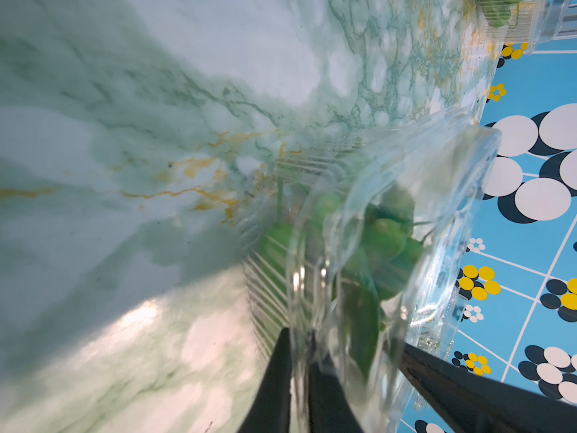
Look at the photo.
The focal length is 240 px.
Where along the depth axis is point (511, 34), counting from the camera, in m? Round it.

It's about 0.27 m away.

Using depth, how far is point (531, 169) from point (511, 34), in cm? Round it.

About 31 cm.

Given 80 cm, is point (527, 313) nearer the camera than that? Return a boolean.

True

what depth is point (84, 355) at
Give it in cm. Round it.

Looks like 8 cm.

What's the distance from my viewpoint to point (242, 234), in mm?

109 mm from the camera.

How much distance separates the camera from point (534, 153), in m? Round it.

Maybe 0.46 m.

